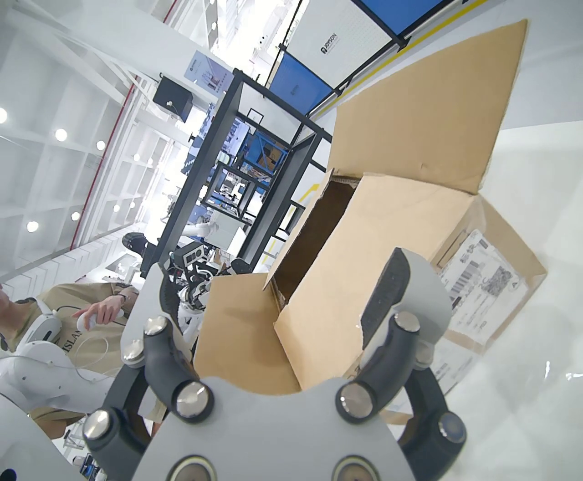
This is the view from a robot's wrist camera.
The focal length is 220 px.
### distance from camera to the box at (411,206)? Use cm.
19.3 centimeters

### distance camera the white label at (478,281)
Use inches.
7.5 inches

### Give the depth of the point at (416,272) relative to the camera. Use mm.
81 millimeters

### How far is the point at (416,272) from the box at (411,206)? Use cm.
13.7 centimeters

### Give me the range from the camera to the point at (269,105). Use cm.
363.3 centimeters

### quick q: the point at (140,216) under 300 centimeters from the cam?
No

